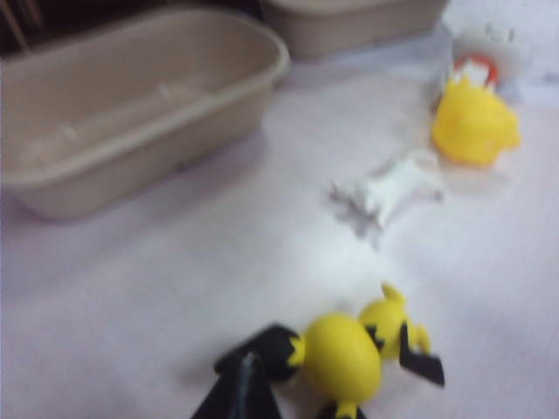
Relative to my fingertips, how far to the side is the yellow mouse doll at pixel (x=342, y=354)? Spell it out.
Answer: Right twenty-seven millimetres
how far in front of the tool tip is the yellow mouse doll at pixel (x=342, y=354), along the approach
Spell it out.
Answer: Twenty-seven millimetres
